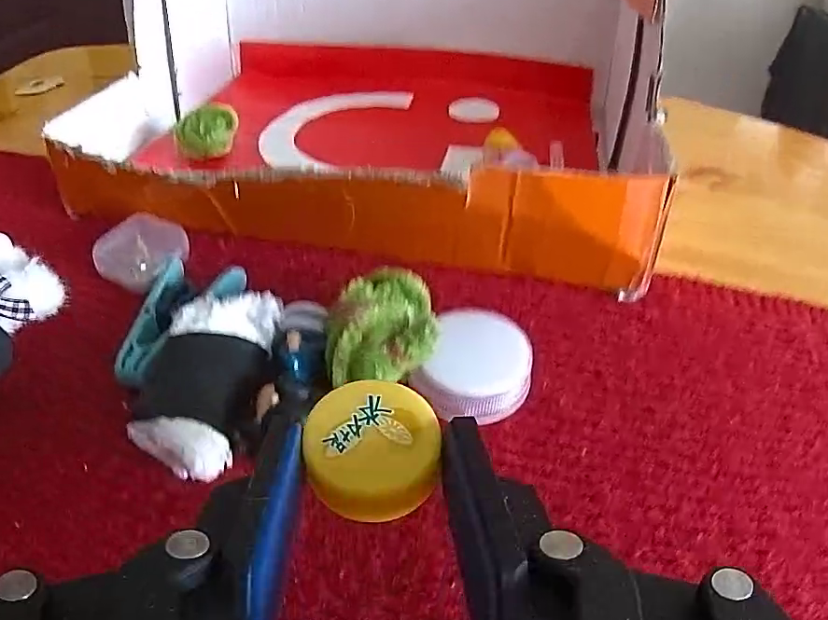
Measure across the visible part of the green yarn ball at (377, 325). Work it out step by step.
Real size ~ 3.3 cm
Edges: (327, 331), (438, 320)
Apparent size = sqrt((438 - 327)**2 + (331 - 320)**2) = 112 px
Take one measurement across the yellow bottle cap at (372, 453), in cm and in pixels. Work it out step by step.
Real size ~ 3.1 cm
Edges: (372, 379), (372, 523)
Apparent size = 523 - 379 = 144 px
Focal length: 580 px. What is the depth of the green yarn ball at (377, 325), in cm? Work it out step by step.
Distance from the camera = focal length * real size / apparent size = 580 * 3.3 / 112 = 17.1 cm
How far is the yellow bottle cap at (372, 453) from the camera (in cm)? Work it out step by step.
Distance from the camera = focal length * real size / apparent size = 580 * 3.1 / 144 = 12.5 cm
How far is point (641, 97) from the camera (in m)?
0.245
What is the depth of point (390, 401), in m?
0.121
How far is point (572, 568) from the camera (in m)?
0.071
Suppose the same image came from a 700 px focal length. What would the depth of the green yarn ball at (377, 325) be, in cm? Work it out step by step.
Distance from the camera = focal length * real size / apparent size = 700 * 3.3 / 112 = 20.6 cm
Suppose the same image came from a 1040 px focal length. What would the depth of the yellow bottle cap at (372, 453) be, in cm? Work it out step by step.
Distance from the camera = focal length * real size / apparent size = 1040 * 3.1 / 144 = 22.4 cm
